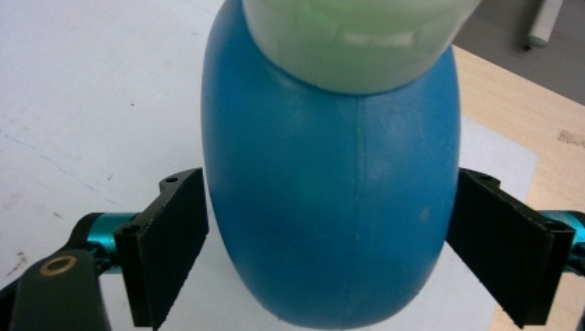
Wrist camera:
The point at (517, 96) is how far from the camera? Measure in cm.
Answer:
Depth: 29.1 cm.
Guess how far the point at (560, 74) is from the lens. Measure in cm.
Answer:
Maybe 138.5 cm.
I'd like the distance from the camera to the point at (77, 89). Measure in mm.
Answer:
The depth is 235 mm.
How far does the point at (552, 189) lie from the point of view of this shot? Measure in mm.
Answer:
Looks like 257 mm.
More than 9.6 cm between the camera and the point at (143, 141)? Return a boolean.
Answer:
True
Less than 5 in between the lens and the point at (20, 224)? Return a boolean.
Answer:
False
